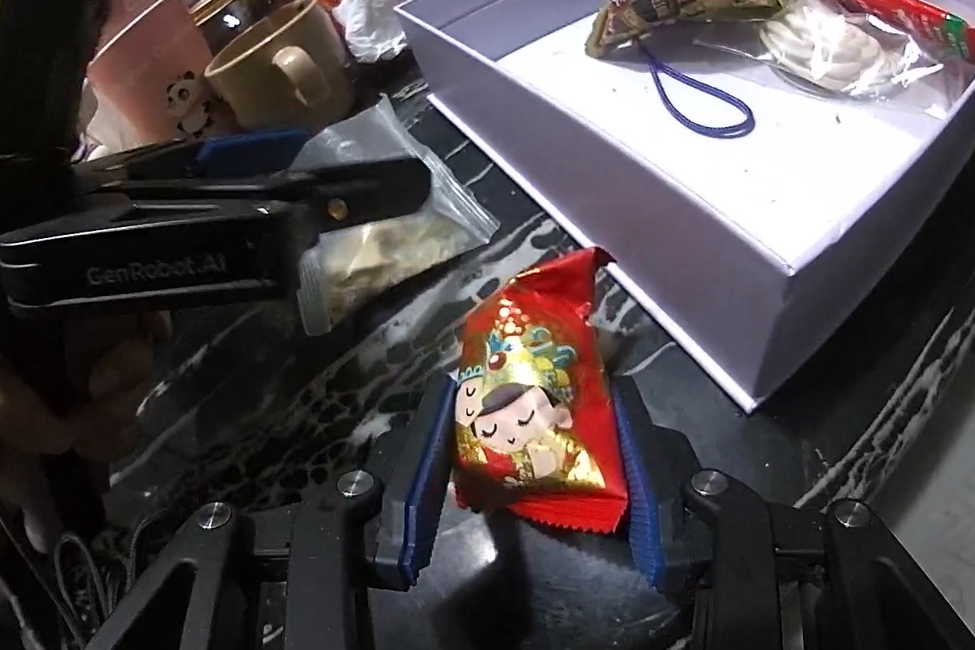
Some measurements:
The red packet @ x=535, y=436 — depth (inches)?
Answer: 3.6 inches.
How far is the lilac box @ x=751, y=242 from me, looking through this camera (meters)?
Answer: 0.078 meters.
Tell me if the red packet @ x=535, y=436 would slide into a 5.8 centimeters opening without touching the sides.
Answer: Yes.
